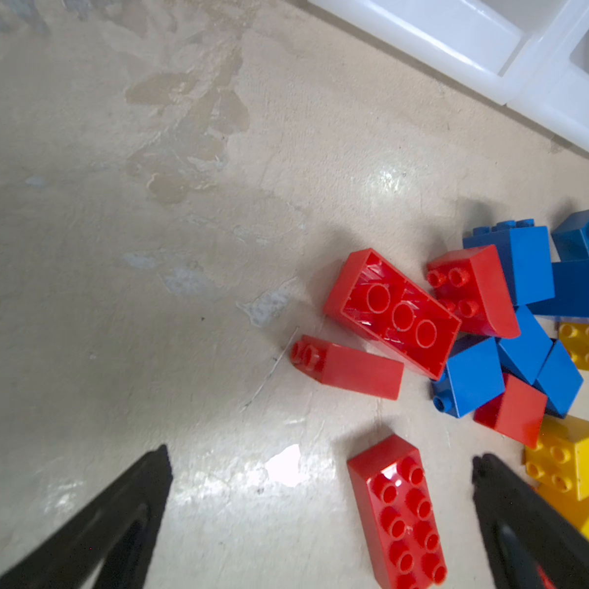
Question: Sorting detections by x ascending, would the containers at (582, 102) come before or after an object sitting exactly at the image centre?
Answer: after

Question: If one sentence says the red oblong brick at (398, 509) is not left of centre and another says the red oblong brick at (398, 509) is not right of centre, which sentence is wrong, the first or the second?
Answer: the second

